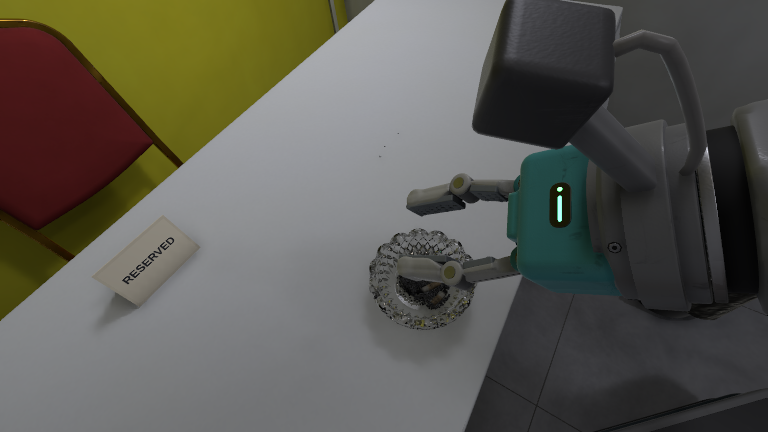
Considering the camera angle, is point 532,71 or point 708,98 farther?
point 708,98

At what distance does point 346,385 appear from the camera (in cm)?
32.1

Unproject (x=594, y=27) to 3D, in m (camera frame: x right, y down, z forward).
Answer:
(0.043, -0.038, 0.069)

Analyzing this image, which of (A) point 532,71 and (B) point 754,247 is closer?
(A) point 532,71

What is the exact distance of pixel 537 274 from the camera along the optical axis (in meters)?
0.134

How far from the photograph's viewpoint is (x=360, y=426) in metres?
0.300

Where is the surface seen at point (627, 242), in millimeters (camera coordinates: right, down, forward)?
(77, 8, 108)

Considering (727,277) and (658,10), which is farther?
(658,10)

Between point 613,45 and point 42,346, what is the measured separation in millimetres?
548

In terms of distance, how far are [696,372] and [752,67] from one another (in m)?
0.897

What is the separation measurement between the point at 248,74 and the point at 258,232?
107.9 centimetres

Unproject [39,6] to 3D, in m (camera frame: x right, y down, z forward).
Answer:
(-0.775, -0.471, 0.766)

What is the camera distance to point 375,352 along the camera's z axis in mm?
336

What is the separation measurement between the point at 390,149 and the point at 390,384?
1.030ft

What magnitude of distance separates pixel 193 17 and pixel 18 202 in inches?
27.20

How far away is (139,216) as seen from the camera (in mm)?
470

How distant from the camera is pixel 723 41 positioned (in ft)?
3.210

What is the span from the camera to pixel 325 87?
0.609m

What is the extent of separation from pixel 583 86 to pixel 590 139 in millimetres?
27

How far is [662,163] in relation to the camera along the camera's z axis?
104 millimetres

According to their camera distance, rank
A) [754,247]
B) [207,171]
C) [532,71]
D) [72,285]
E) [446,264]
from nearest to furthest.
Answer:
[532,71], [754,247], [446,264], [72,285], [207,171]

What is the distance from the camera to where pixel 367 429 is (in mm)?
299

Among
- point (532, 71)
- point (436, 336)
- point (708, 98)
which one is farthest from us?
point (708, 98)
